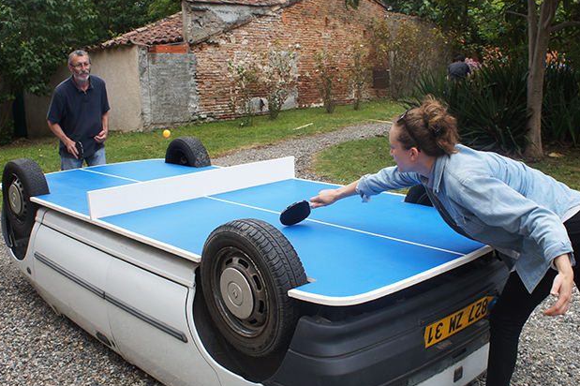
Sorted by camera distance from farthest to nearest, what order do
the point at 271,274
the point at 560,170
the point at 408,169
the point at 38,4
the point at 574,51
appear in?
1. the point at 38,4
2. the point at 574,51
3. the point at 560,170
4. the point at 408,169
5. the point at 271,274

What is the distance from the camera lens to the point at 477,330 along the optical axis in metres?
2.46

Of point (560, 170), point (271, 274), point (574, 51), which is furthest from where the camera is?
point (574, 51)

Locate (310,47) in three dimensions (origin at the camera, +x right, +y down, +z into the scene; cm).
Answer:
(74, -516, 1907)

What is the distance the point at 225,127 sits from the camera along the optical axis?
1496 cm

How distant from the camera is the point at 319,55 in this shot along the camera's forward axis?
61.5 ft

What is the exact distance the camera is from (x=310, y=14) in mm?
18931

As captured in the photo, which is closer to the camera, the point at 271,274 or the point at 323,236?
the point at 271,274

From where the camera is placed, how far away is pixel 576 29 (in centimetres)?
966

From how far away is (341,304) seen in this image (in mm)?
1865

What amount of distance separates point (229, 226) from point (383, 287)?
68 cm

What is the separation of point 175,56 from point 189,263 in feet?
44.4

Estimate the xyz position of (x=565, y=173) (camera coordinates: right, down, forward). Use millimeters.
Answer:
(4095, -285, 7751)

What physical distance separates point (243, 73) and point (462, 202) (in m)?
14.7

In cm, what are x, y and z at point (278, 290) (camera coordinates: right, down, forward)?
(-4, 37, 198)

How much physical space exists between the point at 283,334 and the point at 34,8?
562 inches

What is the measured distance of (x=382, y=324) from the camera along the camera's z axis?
208cm

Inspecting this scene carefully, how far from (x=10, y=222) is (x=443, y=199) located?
3365 mm

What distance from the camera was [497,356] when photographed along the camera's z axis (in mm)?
2350

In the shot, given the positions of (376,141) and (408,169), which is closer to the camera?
(408,169)

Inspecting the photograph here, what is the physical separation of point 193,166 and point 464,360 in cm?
305

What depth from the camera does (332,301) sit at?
6.11 ft

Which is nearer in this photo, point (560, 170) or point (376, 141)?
point (560, 170)
